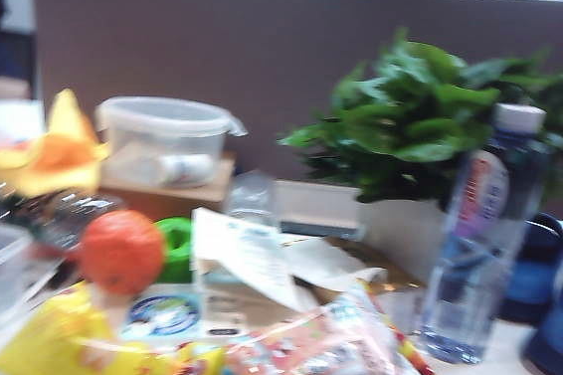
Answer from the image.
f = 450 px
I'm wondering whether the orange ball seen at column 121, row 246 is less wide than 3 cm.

No.

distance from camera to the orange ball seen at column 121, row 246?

About 38.7 cm.

